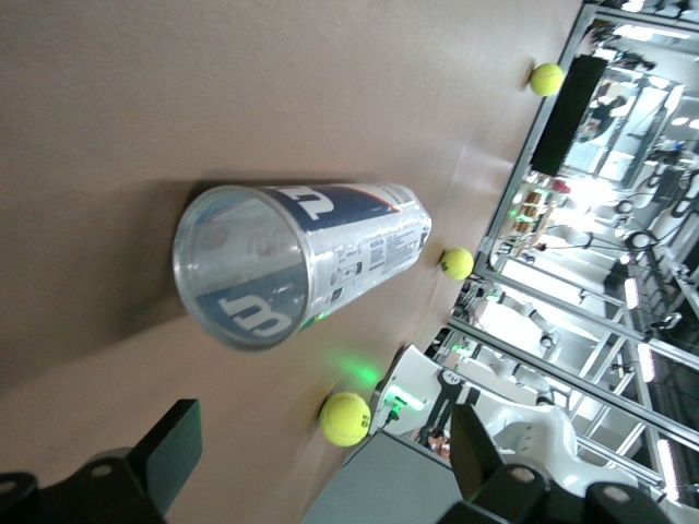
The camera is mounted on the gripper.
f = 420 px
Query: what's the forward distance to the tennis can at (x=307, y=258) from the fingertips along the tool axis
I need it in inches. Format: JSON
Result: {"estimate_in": 0.9}
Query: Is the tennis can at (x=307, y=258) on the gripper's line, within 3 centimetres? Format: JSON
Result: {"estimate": false}
